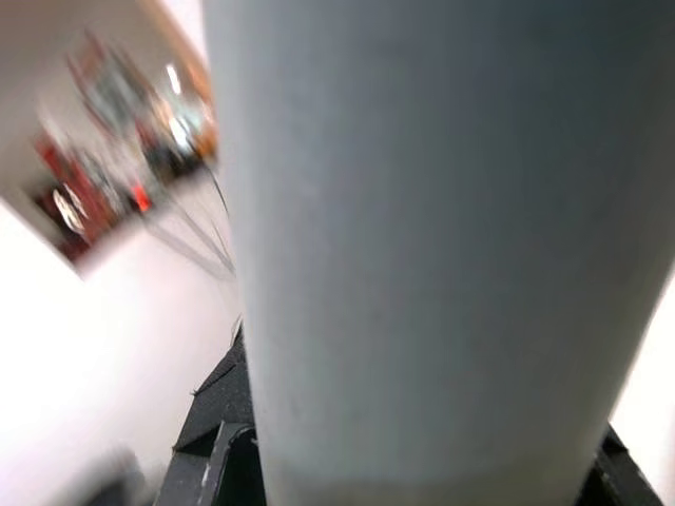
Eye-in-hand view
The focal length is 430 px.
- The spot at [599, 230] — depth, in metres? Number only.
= 0.050
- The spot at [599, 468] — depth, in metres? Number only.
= 0.065
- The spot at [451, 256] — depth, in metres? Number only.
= 0.050
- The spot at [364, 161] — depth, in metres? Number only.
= 0.051
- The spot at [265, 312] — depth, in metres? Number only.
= 0.061
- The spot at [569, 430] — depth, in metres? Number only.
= 0.060
